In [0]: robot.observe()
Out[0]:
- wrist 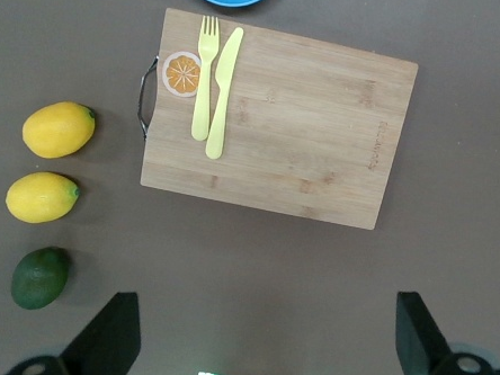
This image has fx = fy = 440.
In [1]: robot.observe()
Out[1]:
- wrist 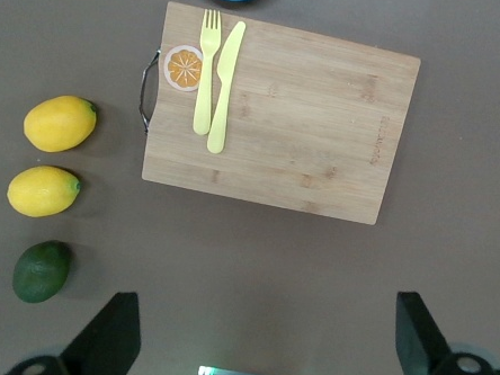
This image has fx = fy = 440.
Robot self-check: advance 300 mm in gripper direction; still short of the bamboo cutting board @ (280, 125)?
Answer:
Yes.
